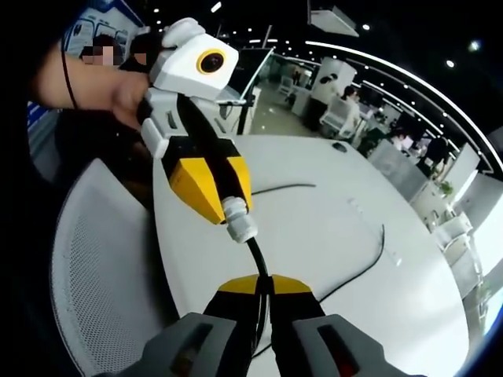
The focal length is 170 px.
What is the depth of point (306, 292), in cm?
7.6
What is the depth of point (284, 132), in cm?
276.1
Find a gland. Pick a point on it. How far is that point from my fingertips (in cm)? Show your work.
Where the fingertips would meet: pixel (263, 271), depth: about 12.5 cm
Gland: pixel (240, 222), depth: about 10.9 cm
Forward = object depth - fingertip depth = 10.9 - 12.5 = -1.6 cm
Right of the fingertips: about -1.6 cm
Down from the fingertips: about -4.4 cm
Distance = sqrt(forward^2 + right^2 + down^2) = sqrt((-1.6)^2 + (-1.6)^2 + (-4.4)^2) = 4.9 cm
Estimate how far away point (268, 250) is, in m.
0.335
